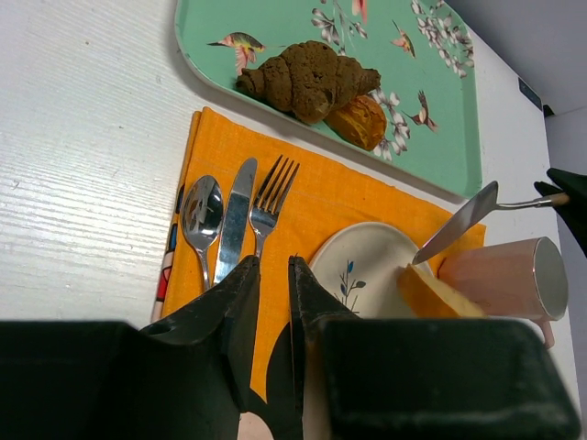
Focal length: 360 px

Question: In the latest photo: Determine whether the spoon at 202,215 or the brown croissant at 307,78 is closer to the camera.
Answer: spoon

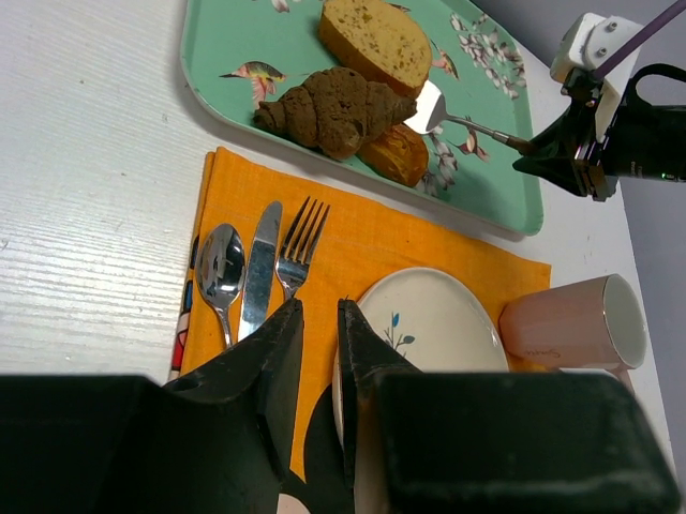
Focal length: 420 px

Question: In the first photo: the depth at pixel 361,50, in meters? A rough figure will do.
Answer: 0.42

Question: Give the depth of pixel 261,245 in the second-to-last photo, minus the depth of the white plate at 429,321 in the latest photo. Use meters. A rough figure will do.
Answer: -0.08

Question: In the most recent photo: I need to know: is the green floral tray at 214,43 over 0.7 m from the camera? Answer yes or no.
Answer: No

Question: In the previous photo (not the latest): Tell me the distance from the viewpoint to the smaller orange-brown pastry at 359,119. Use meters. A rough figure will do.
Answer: 0.36

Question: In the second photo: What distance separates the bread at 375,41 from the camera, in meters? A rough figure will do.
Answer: 0.39

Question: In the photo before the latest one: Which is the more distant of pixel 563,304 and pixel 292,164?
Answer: pixel 563,304

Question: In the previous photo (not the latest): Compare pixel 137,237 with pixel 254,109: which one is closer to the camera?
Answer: pixel 137,237

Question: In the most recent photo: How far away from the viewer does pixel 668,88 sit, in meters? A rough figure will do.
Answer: 0.72

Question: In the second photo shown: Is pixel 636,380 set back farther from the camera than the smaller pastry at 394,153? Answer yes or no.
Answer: Yes

